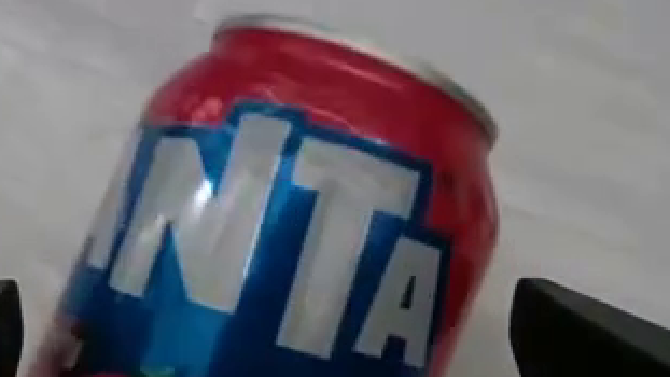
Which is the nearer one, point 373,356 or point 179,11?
point 373,356

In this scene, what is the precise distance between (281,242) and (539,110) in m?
0.10

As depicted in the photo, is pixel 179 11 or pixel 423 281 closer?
pixel 423 281

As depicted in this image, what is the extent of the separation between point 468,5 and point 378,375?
0.10 metres

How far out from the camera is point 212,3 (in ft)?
0.56

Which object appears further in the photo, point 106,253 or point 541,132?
point 541,132

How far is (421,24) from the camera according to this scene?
0.560 ft

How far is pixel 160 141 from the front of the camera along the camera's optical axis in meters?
0.10

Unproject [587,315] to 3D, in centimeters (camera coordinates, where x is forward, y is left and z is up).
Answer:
(9.5, -3.1, -1.6)

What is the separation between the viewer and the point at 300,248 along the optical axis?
0.09m

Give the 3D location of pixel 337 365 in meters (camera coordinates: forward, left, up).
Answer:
(0.093, 0.000, -0.023)

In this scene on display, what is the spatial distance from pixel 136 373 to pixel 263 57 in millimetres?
48

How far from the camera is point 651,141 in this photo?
0.17 m

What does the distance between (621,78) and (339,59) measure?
0.09 m

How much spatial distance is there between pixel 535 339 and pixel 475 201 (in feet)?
0.07

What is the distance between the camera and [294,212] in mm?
92

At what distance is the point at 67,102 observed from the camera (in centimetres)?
16.4

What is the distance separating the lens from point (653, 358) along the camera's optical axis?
0.272 ft

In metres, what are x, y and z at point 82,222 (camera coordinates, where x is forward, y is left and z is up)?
(0.160, 0.060, -0.008)

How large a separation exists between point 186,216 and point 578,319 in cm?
5.2

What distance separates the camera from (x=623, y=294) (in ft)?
0.54
